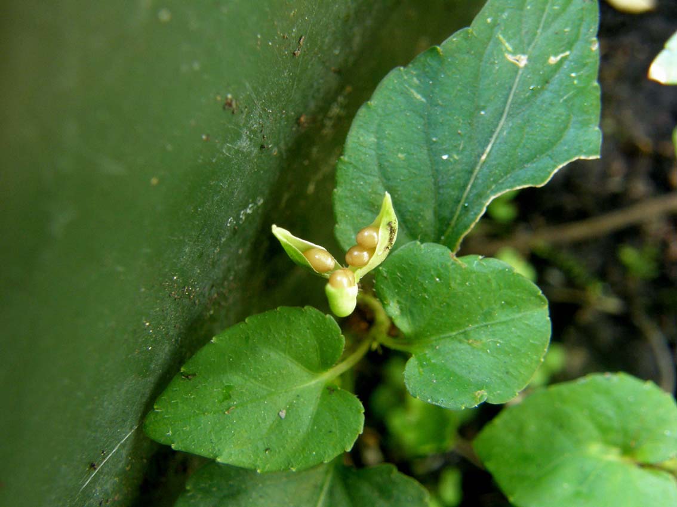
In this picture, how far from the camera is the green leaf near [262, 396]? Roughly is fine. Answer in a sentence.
Relative to the camera, the green leaf near [262, 396] sits at a depth of 8 centimeters.
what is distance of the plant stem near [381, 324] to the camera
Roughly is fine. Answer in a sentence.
The plant stem near [381, 324] lies at roughly 9 centimeters from the camera.
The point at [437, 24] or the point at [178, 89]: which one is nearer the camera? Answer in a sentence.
Out of the point at [437, 24] and the point at [178, 89], closest to the camera is the point at [178, 89].
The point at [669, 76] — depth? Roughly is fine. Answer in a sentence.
Looking through the camera, the point at [669, 76] is about 9 centimeters away.
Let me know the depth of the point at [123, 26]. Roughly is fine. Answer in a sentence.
Measured from the camera, the point at [123, 26] is 6 centimeters away.
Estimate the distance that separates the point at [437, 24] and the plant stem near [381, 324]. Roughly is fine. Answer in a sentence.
The estimated distance from the plant stem near [381, 324] to the point at [437, 24] is 4 centimeters.
